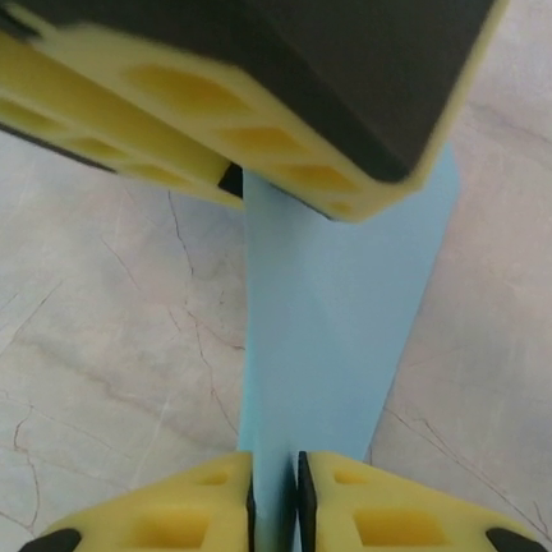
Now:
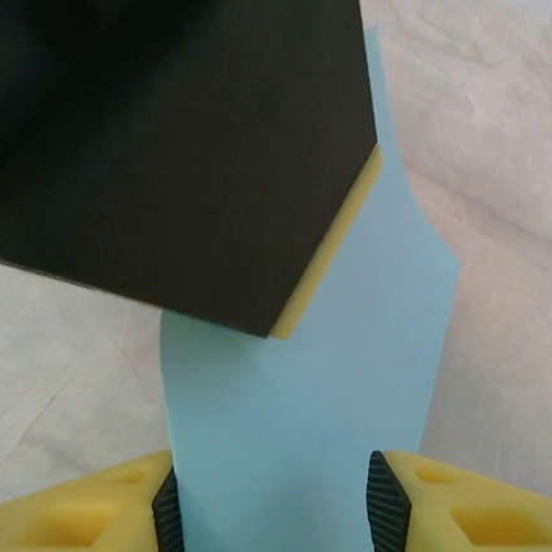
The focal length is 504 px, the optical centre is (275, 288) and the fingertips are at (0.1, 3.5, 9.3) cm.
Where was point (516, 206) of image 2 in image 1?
[527, 112]
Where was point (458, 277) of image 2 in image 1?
[464, 183]
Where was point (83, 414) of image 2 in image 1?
[77, 315]
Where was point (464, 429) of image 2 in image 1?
[475, 326]
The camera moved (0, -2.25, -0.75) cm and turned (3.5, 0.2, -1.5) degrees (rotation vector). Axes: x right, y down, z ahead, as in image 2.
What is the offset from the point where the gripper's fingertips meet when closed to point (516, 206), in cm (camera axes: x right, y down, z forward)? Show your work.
In image 1: (527, 112)
Lens distortion: small
Corrected for the turn = (527, 112) rotated by (-3.5, -0.2, 1.5) degrees = (524, 153)
Disparity in y = 153 - 206 = -53 px
Pixels from centre = 153 - 288 = -135 px
Depth = (focal length · move down - pixels from centre · move ahead) / disparity = (504 · (-2.25) - (-135) · (-0.75)) / (-53) = (-1134 - 101.25) / (-53) = -1235.25 / (-53) = 23.3 cm
Right of the camera = (x - centre x) · depth / focal length = (516 - 275) · 23.3 / 504 = 11.1 cm
Down from the camera = (y - centre y) · depth / focal length = (206 - 288) · 23.3 / 504 = -3.8 cm
From the fingertips = (right, down, depth) - fingertips = (11.1, -3.8, 23.3) - (0.1, 3.5, 9.3) = (11.0, -7.3, 14.0) cm
Is that point where the fingertips would close? no
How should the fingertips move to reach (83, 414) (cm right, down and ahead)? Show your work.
In image 1: (77, 315)
Lens distortion: small
Corrected for the turn = (77, 315) rotated by (-3.5, -0.2, 1.5) degrees = (73, 341)
Disparity in y = 341 - 414 = -73 px
Pixels from centre = 341 - 288 = 53 px
Depth = (focal length · move down - pixels from centre · move ahead) / disparity = (504 · (-2.25) - 53 · (-0.75)) / (-73) = (-1134 - (-39.75)) / (-73) = -1094.25 / (-73) = 15.0 cm
Right of the camera = (x - centre x) · depth / focal length = (83 - 275) · 15.0 / 504 = -5.7 cm
Down from the camera = (y - centre y) · depth / focal length = (414 - 288) · 15.0 / 504 = 3.8 cm
From the fingertips = (right, down, depth) - fingertips = (-5.7, 3.8, 15.0) - (0.1, 3.5, 9.3) = (-5.8, 0.3, 5.7) cm
Is that point where the fingertips would close? no
